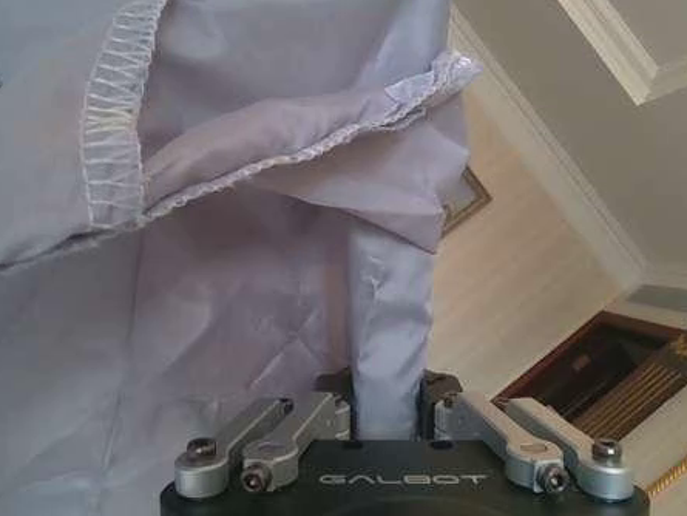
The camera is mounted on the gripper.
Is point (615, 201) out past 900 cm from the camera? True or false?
false
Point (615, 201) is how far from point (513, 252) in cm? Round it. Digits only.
65
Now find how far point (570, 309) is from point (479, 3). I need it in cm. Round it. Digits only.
188
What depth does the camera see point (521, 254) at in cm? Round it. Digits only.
368
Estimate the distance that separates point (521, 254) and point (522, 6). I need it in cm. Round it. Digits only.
143
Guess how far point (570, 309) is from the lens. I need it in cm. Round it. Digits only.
370
